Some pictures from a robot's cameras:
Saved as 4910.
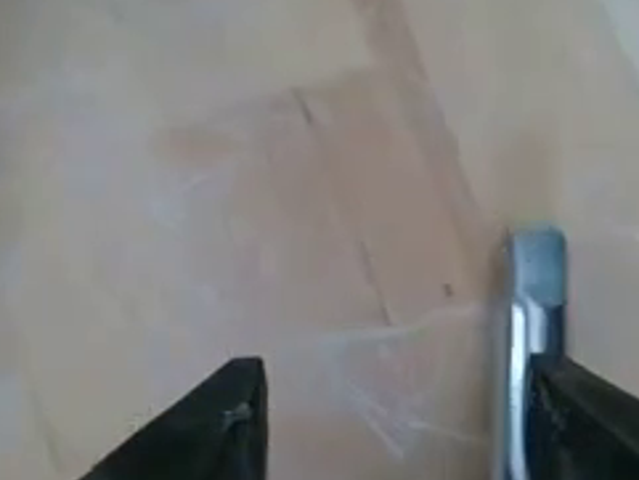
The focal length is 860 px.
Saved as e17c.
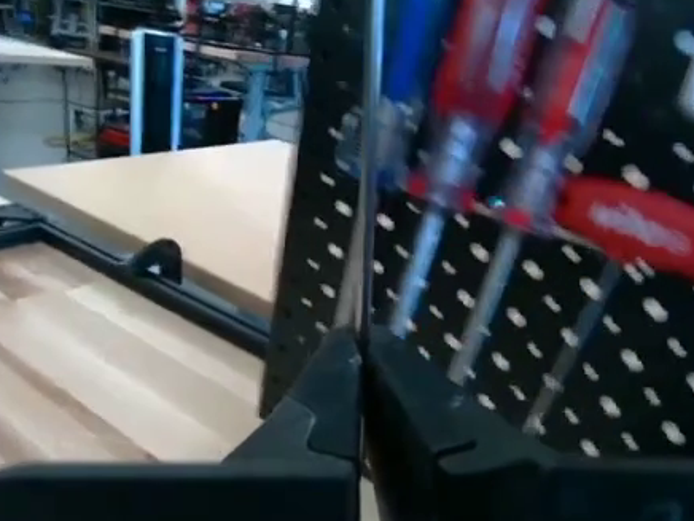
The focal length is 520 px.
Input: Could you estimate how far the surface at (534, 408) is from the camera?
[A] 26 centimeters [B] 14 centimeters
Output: A
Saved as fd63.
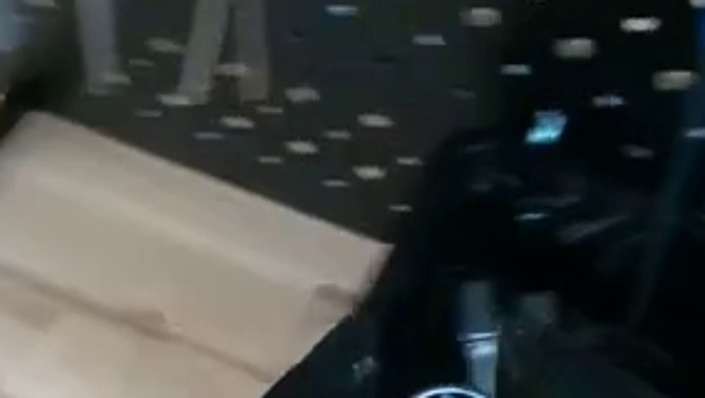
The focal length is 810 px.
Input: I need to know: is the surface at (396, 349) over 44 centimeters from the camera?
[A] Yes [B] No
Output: B
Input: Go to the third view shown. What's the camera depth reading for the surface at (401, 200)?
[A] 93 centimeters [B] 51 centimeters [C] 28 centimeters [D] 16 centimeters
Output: C
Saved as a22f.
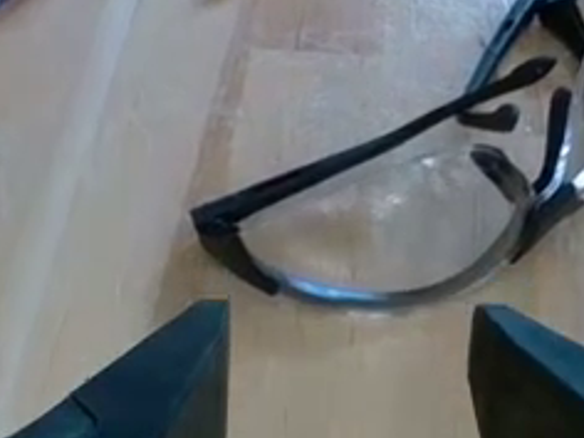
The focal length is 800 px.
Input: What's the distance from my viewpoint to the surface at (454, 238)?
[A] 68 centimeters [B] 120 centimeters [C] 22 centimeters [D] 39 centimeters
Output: C
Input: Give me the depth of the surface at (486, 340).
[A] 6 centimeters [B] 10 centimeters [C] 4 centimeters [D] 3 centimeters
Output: B
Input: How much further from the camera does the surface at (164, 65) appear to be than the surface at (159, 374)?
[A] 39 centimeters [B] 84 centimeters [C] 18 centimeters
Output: C
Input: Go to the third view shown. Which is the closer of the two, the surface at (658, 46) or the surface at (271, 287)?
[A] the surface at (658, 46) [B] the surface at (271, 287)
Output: A
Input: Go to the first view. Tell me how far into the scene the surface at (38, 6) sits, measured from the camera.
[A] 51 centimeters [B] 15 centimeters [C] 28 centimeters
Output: B
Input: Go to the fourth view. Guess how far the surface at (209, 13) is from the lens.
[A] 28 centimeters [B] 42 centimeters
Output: A
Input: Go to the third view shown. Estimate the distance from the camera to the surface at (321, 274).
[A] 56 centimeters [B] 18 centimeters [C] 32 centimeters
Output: C
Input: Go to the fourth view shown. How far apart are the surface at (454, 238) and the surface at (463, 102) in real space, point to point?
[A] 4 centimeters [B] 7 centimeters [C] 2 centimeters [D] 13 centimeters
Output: A
